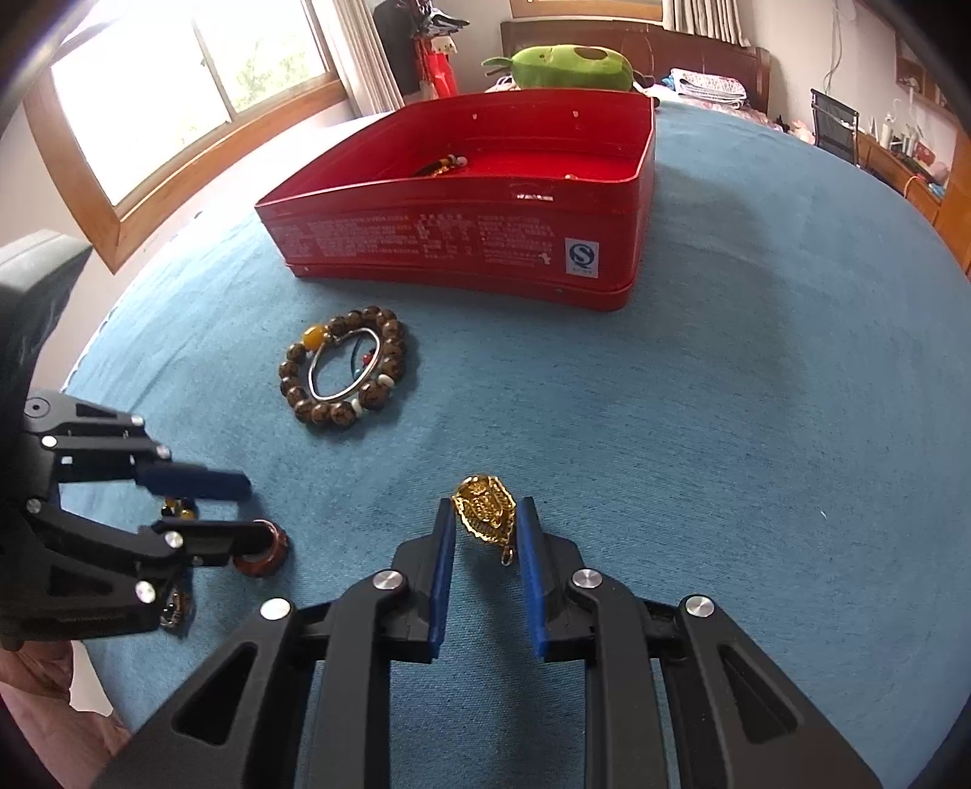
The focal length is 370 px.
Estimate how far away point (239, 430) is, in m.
0.18
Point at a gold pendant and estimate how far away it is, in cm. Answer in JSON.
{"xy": [483, 502], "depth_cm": 12.7}
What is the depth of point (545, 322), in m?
0.17
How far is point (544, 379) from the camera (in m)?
0.16
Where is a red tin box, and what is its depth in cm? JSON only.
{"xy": [544, 215], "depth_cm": 13.9}
